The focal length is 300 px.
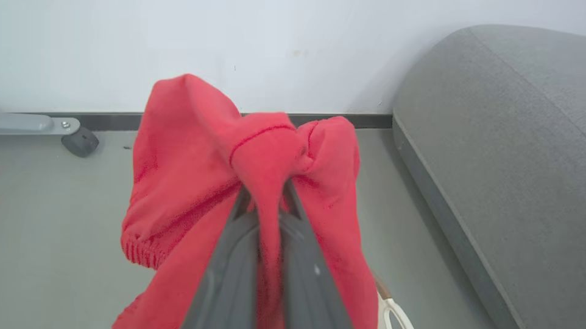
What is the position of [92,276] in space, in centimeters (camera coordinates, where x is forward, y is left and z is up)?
(44.5, 32.4, -18.2)

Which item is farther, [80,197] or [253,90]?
[253,90]

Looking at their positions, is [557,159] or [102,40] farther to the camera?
[102,40]

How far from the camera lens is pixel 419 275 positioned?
59.0 centimetres

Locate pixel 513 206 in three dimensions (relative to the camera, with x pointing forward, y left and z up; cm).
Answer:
(45.4, -32.3, -6.2)

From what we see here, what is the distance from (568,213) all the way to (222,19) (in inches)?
23.23

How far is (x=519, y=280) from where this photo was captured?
0.444 meters

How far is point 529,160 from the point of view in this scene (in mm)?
436

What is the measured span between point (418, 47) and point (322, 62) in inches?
8.44

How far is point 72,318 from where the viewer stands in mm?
402

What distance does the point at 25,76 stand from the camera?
19.63 inches

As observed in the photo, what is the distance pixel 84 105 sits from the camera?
22.72 inches

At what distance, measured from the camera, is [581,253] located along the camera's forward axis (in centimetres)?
37.7

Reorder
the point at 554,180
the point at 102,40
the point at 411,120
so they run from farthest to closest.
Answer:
1. the point at 411,120
2. the point at 102,40
3. the point at 554,180

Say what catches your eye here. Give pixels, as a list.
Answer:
- white basket handle (404, 326)

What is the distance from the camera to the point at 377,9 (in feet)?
1.883

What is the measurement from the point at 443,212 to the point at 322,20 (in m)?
0.431

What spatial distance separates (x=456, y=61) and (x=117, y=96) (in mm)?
663
